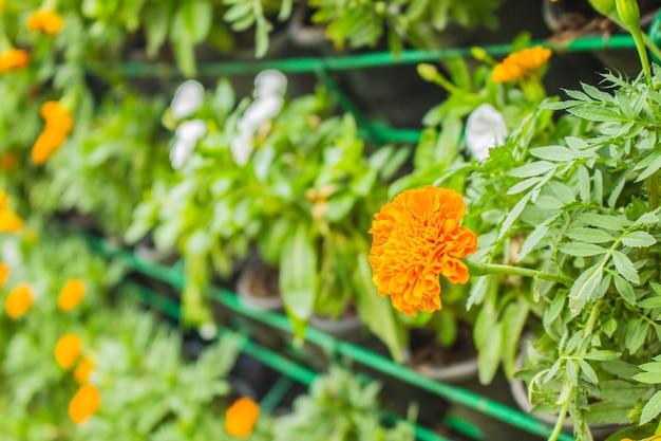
**From this vantage point, how far off is the green stem at (x=512, y=271)? Answer in m. Return JSON.**
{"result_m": 0.567}

**Distance of the white flower at (x=485, y=130) from the lens? Answer in m. Return JSON.**
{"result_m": 0.678}

**Tell me how far into the scene the green leaf at (x=299, y=277) sits, measured from the camera. Answer in m. Return JSON.**
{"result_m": 0.851}

**The orange flower at (x=419, y=247) is how far from the camera? Answer in m. Return JSON.**
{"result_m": 0.539}

